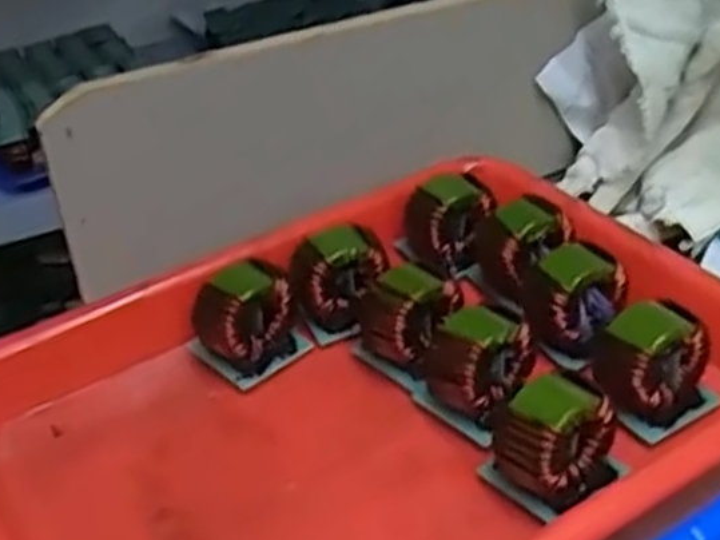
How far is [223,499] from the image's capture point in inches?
17.00

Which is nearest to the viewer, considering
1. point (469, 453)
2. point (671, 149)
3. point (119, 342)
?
point (469, 453)

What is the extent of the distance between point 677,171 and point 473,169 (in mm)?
115

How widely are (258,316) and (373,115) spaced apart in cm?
14.3

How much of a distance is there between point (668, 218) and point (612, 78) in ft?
0.396

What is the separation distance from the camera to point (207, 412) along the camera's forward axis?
1.558 feet

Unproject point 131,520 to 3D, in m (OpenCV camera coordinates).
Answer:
(-0.096, 0.105, 0.424)

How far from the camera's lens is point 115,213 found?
558 millimetres

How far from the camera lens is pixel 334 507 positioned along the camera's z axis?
1.393 feet

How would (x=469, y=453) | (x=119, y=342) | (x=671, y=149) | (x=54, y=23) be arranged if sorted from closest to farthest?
(x=469, y=453), (x=119, y=342), (x=671, y=149), (x=54, y=23)

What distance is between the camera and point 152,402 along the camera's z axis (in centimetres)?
49.0

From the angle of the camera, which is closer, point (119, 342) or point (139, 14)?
point (119, 342)

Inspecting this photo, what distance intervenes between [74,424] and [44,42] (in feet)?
3.504

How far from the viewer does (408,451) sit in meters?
0.447

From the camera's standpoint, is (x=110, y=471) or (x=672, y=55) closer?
(x=110, y=471)

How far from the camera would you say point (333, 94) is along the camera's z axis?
542 mm

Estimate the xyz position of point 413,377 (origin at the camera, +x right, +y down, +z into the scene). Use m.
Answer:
(0.026, 0.052, 0.480)

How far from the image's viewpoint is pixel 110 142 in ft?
1.736

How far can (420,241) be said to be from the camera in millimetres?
543

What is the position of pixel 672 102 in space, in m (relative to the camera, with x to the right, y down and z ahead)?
(0.174, -0.093, 0.550)

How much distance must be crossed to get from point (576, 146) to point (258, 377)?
10.29 inches

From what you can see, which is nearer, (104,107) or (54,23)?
(104,107)

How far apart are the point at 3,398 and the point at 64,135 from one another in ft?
0.457
